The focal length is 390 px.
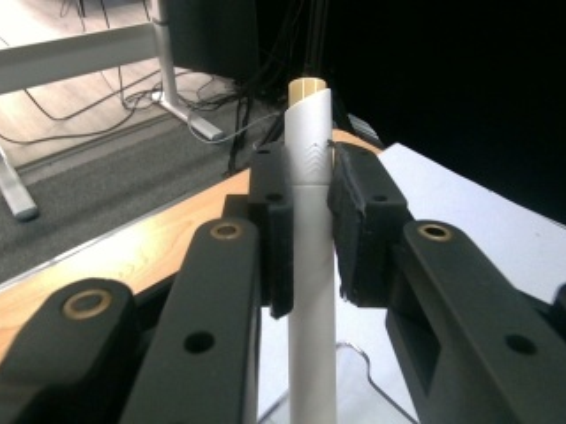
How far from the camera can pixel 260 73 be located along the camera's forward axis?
1.686 m

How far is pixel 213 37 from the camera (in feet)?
5.458

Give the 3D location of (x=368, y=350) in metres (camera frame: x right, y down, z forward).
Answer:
(0.062, 0.101, 0.279)

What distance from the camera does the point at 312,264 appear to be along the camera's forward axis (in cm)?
10.2

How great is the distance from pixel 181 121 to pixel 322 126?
1744 mm

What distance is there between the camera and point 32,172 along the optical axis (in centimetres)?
139.7

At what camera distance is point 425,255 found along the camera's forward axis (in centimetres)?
7.2

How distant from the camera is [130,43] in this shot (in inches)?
57.63

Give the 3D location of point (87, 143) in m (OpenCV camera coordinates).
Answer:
(-0.798, -0.278, 1.561)

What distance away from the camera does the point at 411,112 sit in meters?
1.144

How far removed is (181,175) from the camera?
1456 mm

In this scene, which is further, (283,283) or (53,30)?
(53,30)

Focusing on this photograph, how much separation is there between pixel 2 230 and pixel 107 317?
4.619 feet

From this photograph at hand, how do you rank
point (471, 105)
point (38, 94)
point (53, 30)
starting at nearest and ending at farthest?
point (471, 105), point (38, 94), point (53, 30)

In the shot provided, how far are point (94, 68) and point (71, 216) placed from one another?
1.935ft

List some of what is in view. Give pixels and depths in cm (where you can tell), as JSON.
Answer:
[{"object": "stick", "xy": [310, 265], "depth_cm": 10.2}, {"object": "clear box", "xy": [368, 391]}]

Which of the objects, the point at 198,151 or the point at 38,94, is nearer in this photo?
the point at 198,151

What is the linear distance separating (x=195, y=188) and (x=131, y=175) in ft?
0.824
